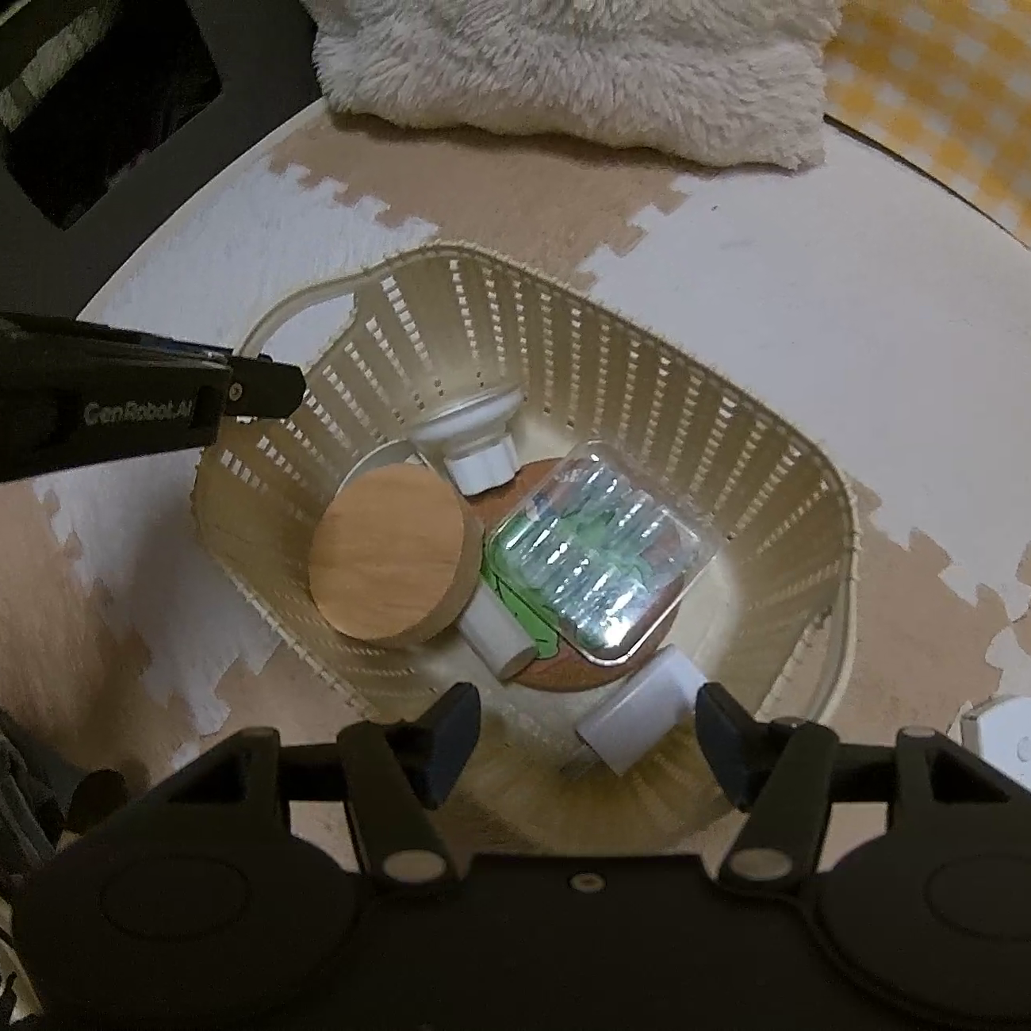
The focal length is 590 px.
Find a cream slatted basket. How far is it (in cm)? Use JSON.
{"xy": [747, 445], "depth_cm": 18.4}
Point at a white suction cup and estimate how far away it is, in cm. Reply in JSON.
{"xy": [473, 441], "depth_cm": 22.7}
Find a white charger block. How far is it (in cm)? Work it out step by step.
Position in the image: (644, 714)
Opposite edges: (596, 753), (695, 666)
Size in pixels = √((695 − 596)² + (753 − 666)²) = 132 px
Real size ≈ 4.6 cm
Distance from the camera = focal length × real size / size in pixels = 590 × 4.6 / 132 = 20.6 cm
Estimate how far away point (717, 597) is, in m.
0.240
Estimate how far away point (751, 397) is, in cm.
16.4
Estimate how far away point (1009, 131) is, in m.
0.239
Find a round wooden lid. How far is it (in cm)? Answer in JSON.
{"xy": [390, 556], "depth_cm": 19.7}
